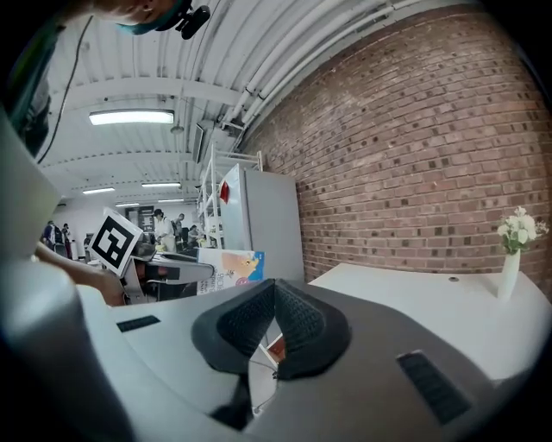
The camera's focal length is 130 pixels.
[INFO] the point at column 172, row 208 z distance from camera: 4.053m
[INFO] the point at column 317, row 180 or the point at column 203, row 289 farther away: The point at column 317, row 180
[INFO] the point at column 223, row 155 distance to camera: 1.423m
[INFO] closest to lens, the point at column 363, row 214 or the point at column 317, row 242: The point at column 363, row 214
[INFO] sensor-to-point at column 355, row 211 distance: 0.820m
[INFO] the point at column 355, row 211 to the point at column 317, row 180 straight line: 0.410m
